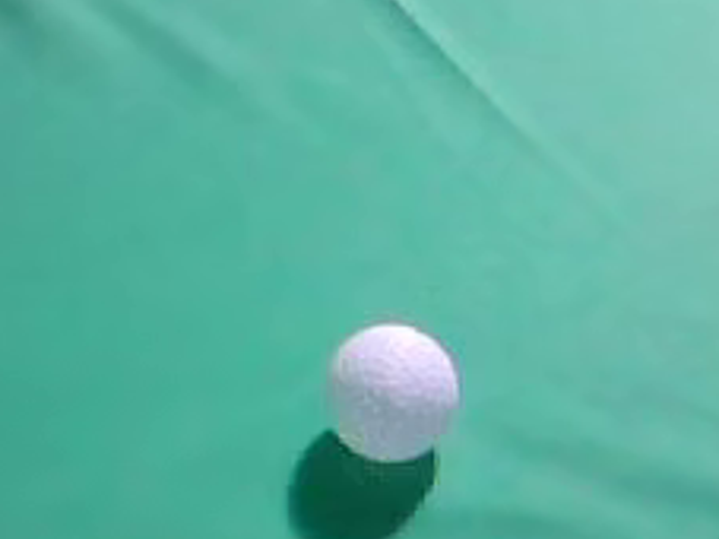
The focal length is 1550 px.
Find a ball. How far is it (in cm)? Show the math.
Pixel: (397, 391)
Edge pixels: (394, 324), (394, 461)
Span in pixels = 461 − 324 = 137 px
True span ≈ 3.9 cm
Depth = focal length × true span ÷ span in pixels = 1550 × 3.9 ÷ 137 = 44.1 cm
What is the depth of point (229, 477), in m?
0.469
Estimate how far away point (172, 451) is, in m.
0.478
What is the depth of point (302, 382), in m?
0.494
